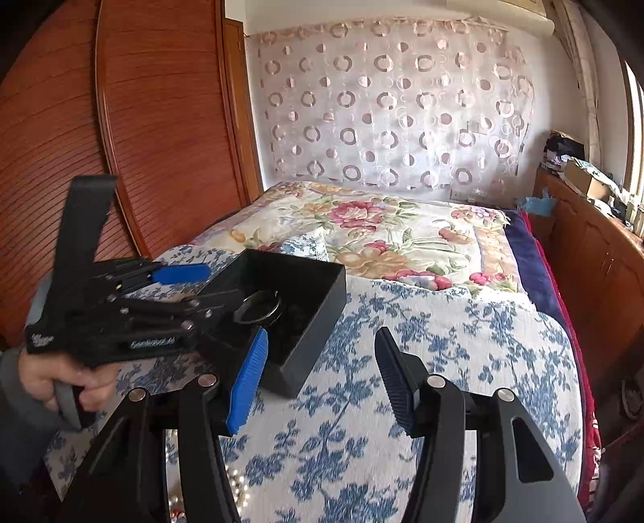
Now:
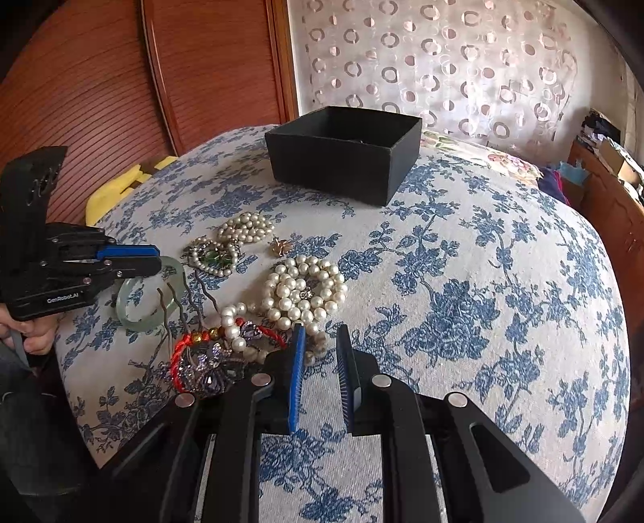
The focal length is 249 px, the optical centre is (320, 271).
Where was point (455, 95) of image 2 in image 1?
[414, 148]
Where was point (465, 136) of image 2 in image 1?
[427, 190]
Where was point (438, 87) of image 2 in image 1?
[397, 143]
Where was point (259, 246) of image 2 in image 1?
hidden
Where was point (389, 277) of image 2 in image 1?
[288, 484]
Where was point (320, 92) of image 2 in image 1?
[281, 160]
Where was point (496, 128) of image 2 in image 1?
[458, 176]
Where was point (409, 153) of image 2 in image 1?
[326, 323]
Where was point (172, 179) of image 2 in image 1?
hidden
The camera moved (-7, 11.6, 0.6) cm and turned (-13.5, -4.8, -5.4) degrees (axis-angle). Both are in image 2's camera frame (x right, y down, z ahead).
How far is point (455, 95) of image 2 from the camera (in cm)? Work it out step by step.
Match in image 1: (414, 148)
Lens distortion: too large to triangulate
Depth by eye ≈ 133.3 cm
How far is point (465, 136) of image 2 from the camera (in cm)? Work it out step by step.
Match in image 1: (427, 190)
Lens distortion: too large to triangulate
Depth by eye ≈ 154.3 cm
